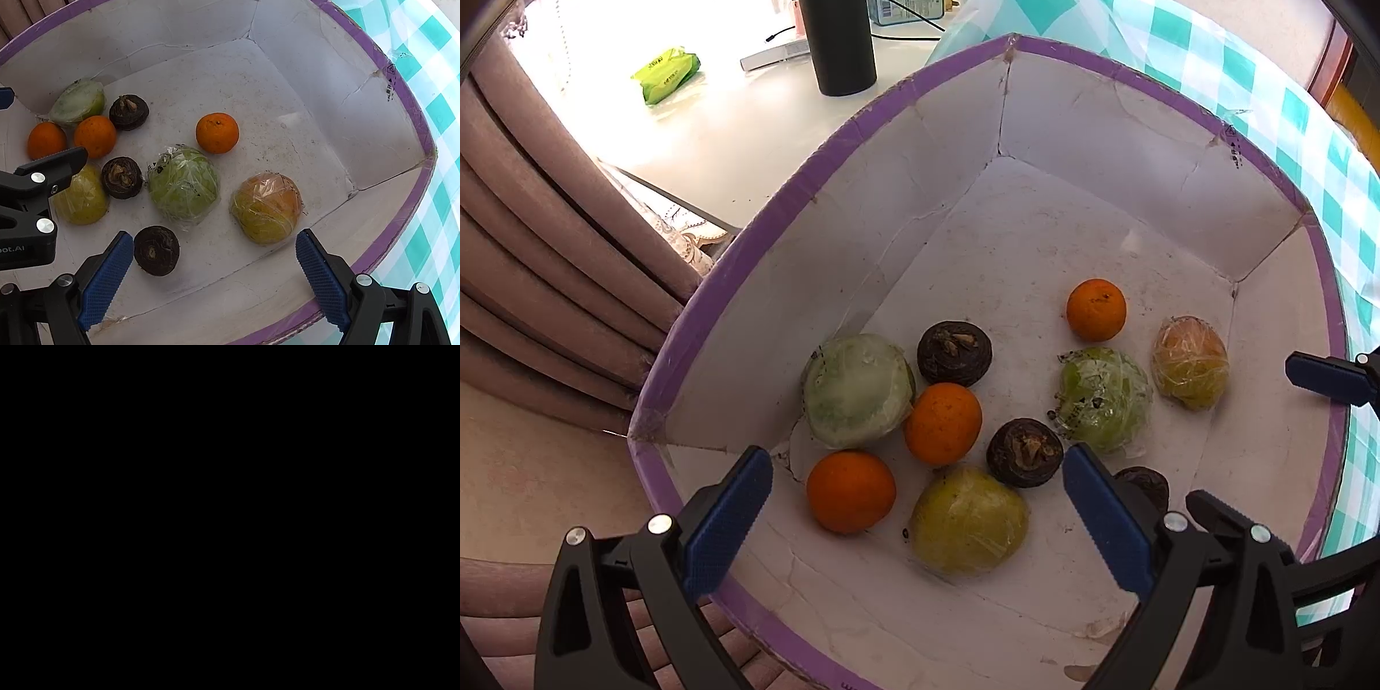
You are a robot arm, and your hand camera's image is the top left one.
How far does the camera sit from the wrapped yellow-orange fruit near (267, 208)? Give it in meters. 0.176 m.
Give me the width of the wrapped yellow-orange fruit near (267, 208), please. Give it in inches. Somewhere near 2.4 in.
